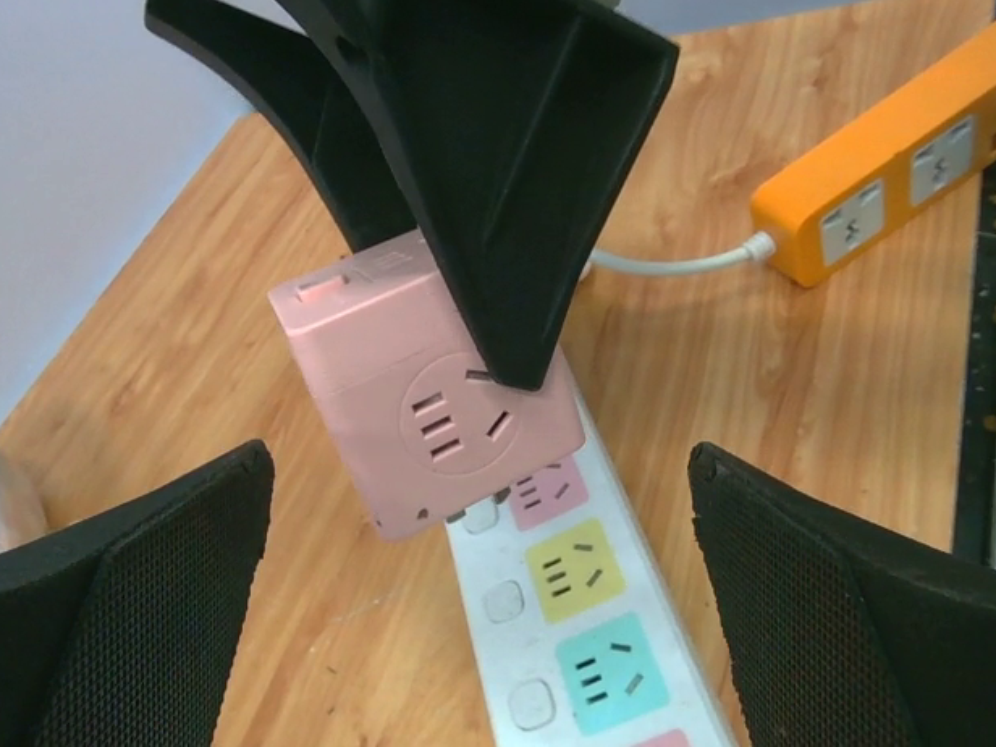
**A tray lid slides in from the camera's right side. Which is hidden last: the white power strip or the pink plug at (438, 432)?**
the pink plug

**To carry something from the white power strip over to the pink plug, which direction in the camera image does the arm travel, left or right?**
left

**If this photo were rotated 180 degrees, which would then sit nearer the bottom edge, the white power strip or the pink plug?**
the pink plug

**In a re-render with exponential distance fog, which would show stronger contrast, the white power strip or the pink plug?**
the pink plug

